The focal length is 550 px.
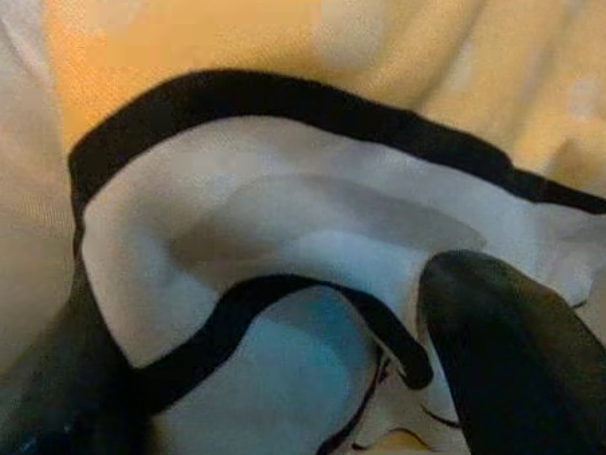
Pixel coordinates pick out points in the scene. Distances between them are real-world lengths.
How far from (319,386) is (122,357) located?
37mm

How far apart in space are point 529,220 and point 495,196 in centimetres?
2.2

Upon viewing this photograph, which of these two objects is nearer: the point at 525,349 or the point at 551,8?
the point at 525,349

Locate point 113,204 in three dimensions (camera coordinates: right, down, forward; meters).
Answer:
(-0.022, -0.003, 0.062)

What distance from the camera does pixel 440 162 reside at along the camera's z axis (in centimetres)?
9.7

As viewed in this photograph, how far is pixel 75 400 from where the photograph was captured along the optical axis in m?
0.058

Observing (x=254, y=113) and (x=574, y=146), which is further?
(x=574, y=146)

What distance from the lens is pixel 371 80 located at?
0.256ft

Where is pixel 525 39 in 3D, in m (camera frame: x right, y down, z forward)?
(0.043, -0.036, 0.108)

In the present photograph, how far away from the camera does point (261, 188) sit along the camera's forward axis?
0.072 m

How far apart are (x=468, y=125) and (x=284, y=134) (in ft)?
0.144

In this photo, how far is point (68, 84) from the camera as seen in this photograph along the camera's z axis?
0.063 m

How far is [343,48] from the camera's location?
0.237 feet

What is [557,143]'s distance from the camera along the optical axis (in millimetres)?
127

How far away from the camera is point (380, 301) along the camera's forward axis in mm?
96

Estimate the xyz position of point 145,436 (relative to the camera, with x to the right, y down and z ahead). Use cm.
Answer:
(-2.1, 2.8, 7.2)

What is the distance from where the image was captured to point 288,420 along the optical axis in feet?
0.288

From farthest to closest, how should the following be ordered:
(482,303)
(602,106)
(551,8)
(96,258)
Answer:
(602,106) → (551,8) → (482,303) → (96,258)

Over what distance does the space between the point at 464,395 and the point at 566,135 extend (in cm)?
7.2

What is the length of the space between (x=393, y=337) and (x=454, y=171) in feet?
0.105

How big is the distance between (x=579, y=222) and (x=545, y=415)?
0.313 feet

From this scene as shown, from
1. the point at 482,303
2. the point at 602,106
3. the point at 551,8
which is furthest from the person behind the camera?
the point at 602,106
